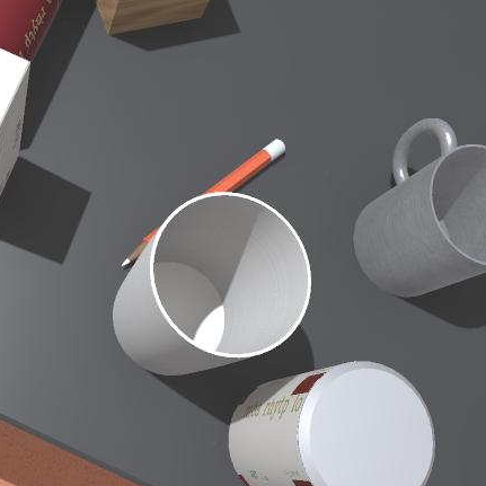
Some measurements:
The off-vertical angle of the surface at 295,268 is 0°.
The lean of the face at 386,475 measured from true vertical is 90°.
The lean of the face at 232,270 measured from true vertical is 2°.
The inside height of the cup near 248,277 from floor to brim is 5 inches.
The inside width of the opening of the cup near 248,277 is 3 inches.
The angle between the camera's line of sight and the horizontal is 64°.
